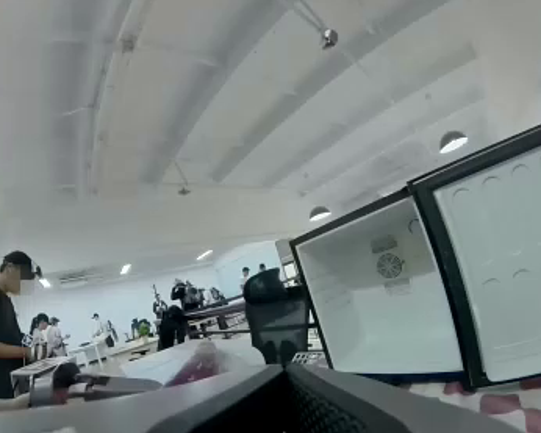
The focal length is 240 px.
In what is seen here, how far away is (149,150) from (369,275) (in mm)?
3913

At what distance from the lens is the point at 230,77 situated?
2865mm

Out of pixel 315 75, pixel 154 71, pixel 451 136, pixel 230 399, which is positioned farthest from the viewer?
pixel 451 136

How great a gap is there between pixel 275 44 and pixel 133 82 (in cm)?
174.3

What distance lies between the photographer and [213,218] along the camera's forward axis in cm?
509.6

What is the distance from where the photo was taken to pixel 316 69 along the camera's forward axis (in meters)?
3.066

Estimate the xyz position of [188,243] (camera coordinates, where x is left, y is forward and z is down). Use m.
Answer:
(1.671, 4.676, 0.511)

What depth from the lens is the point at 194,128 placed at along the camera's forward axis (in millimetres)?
3579

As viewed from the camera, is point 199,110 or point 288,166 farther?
point 288,166

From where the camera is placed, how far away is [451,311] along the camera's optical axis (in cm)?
37.9

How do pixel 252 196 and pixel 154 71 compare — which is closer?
pixel 154 71

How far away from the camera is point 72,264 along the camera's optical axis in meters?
3.809

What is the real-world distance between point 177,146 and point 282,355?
3.508m

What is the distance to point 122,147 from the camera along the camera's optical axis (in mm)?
3382

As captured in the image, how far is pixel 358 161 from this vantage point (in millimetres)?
5349

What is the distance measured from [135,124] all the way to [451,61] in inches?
187.60

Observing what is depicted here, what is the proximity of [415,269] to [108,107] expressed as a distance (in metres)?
3.542

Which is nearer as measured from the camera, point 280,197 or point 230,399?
point 230,399

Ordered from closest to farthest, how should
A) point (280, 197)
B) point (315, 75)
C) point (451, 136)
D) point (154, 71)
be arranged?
point (154, 71) → point (315, 75) → point (451, 136) → point (280, 197)

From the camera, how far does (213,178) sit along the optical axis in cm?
487.5

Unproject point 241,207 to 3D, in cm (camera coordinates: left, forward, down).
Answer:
(65.8, 540.0, -21.9)

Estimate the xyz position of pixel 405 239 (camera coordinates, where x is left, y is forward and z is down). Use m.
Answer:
(-0.431, 0.682, 0.065)

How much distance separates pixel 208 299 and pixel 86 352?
2.547 metres
